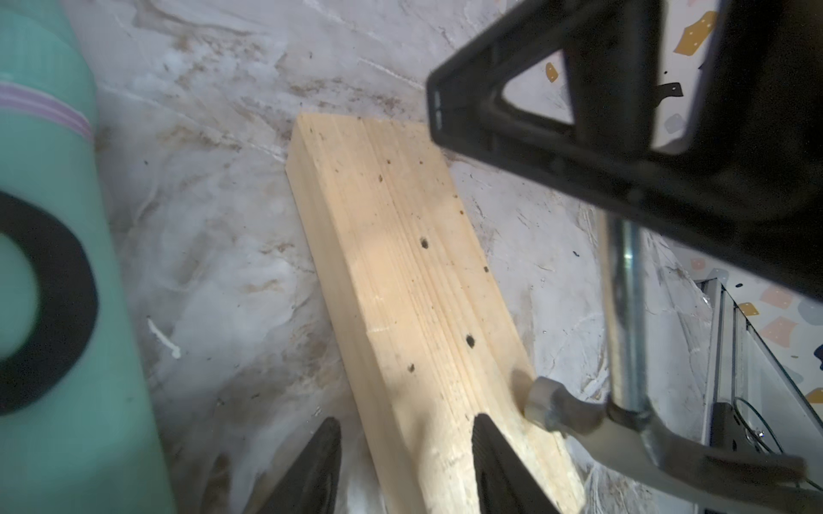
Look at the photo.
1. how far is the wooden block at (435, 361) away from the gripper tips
29 mm
